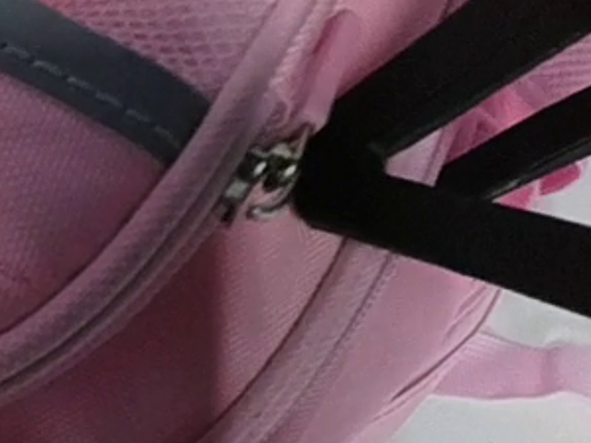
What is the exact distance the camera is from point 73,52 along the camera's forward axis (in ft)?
0.242

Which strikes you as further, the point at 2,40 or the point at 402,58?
the point at 402,58

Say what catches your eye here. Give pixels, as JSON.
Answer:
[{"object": "zip slider", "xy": [262, 174]}]

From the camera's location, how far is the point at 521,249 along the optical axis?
0.078 metres

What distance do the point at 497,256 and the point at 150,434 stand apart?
0.054 metres

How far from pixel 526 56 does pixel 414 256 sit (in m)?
0.031

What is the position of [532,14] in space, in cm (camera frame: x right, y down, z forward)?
(3.0, -2.6, 7.9)

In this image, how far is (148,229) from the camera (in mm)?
79

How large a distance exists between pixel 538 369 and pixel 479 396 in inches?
1.03

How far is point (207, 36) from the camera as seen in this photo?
8.1 cm

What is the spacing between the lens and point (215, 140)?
0.266 ft

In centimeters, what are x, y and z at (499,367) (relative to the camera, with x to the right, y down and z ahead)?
(7.0, 4.9, 21.8)

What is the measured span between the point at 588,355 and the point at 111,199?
0.205 m

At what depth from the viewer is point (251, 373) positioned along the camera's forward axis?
10.0 centimetres

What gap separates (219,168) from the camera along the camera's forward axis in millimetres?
83

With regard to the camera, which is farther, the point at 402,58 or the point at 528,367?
the point at 528,367

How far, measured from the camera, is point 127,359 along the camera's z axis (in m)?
0.088

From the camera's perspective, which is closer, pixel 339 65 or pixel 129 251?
pixel 129 251
